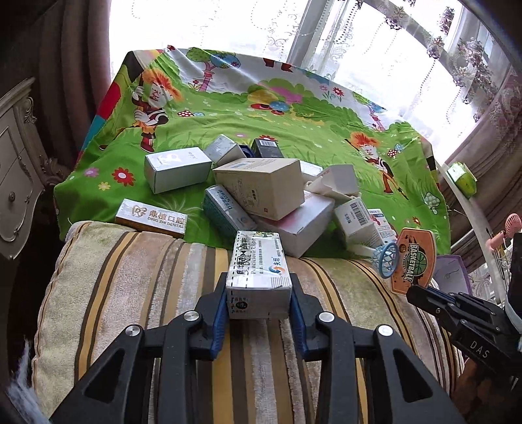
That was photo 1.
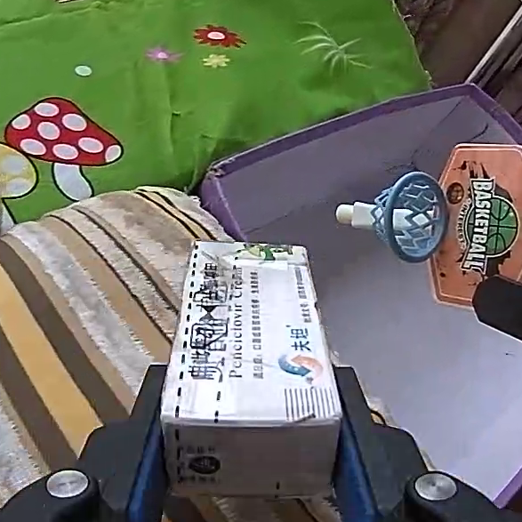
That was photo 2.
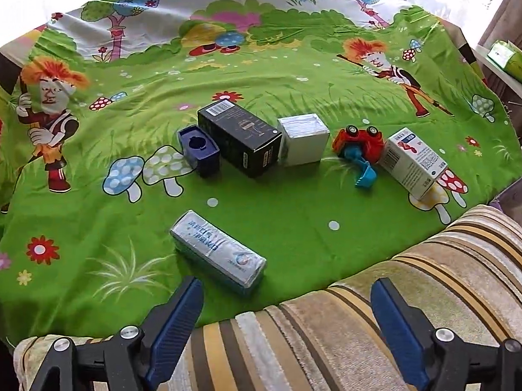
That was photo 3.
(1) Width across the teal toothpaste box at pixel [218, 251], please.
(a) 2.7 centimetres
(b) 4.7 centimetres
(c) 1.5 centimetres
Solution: a
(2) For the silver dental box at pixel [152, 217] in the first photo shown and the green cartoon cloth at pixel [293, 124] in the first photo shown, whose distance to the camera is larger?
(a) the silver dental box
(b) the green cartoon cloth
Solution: b
